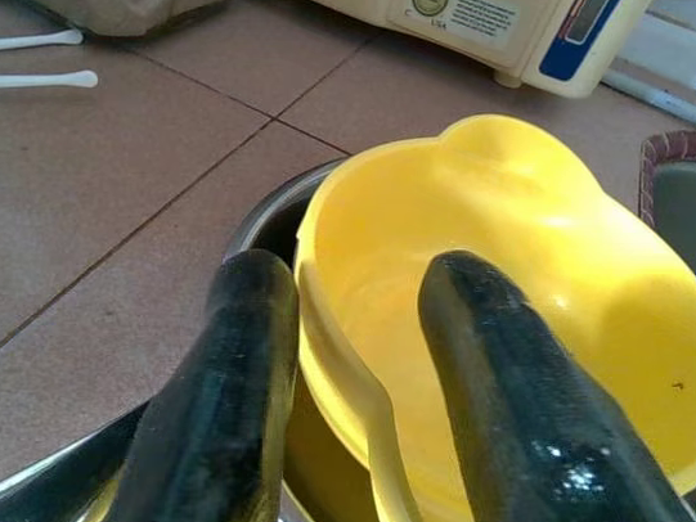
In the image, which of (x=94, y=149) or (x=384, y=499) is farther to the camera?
(x=94, y=149)

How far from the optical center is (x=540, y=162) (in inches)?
6.75

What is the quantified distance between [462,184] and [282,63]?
15.7 centimetres

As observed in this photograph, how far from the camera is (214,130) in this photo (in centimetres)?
23.3

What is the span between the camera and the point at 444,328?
0.09 meters

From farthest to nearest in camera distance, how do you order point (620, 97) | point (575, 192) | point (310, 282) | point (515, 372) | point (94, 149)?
point (620, 97) → point (94, 149) → point (575, 192) → point (310, 282) → point (515, 372)

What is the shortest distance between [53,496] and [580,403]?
0.07 m

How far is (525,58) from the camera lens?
0.28 metres

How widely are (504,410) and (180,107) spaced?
0.22 metres

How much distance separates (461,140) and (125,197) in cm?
12.6

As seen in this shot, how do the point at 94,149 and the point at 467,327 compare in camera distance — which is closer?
the point at 467,327

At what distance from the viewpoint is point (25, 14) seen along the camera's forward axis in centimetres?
25.3

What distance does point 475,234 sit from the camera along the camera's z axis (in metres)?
0.18

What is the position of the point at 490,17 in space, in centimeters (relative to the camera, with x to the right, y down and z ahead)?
(7.5, -12.8, 27.1)

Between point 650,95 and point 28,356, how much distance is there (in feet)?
1.29

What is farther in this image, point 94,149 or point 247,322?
point 94,149

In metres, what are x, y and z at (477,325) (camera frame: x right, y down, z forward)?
(0.019, 0.010, 0.078)

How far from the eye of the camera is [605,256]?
0.17 metres

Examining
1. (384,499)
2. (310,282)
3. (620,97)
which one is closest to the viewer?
(384,499)

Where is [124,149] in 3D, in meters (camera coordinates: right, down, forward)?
(-0.094, -0.047, 0.211)

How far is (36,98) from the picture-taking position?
0.22 m

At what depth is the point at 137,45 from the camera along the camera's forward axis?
0.26 metres

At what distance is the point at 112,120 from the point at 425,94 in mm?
170
